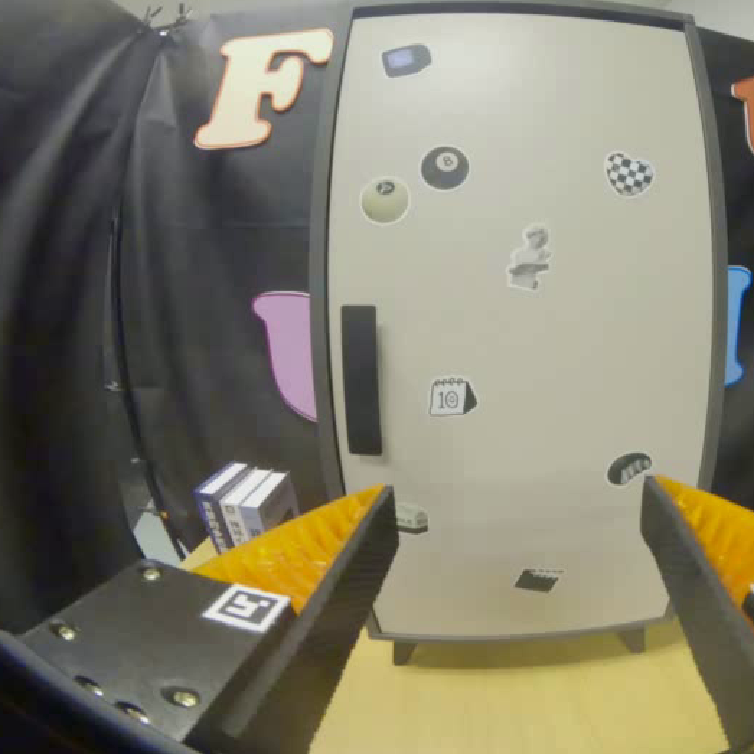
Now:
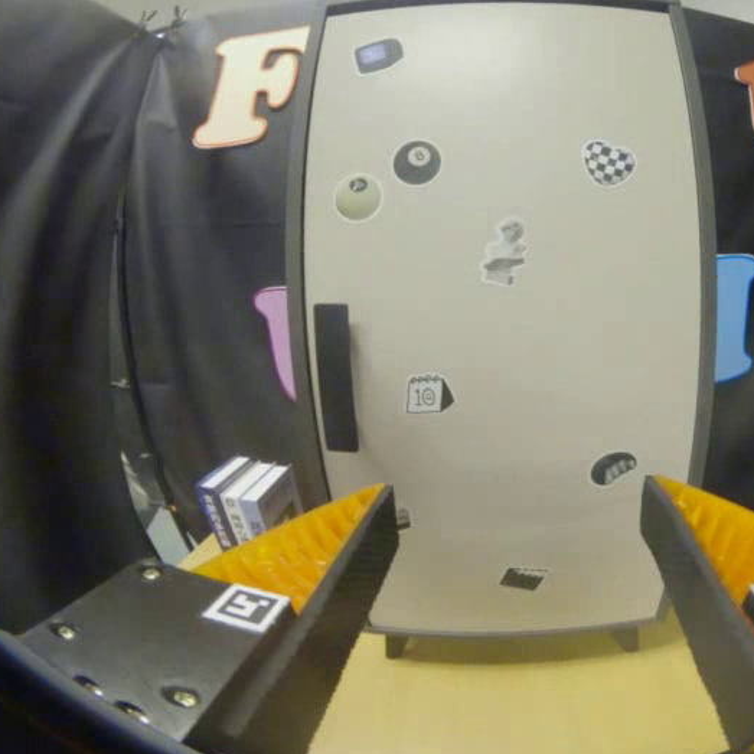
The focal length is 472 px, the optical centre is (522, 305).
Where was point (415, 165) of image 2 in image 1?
[443, 170]
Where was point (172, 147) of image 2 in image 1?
[171, 147]
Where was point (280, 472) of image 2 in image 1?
[278, 478]
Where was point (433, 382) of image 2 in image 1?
[456, 385]
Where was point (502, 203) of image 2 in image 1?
[527, 210]
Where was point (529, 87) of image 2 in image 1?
[554, 98]
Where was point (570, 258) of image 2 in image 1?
[591, 265]
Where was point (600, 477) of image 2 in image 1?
[616, 478]
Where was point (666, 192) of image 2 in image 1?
[682, 203]
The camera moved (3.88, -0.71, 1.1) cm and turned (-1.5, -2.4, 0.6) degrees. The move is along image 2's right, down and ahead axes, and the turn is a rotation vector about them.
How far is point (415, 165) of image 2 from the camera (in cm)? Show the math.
Same point in image 1: (443, 170)
Lens distortion: too large to triangulate
Depth ≈ 39.4 cm
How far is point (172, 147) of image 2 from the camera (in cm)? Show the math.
Same point in image 1: (171, 147)
Lens distortion: too large to triangulate
Depth ≈ 77.7 cm
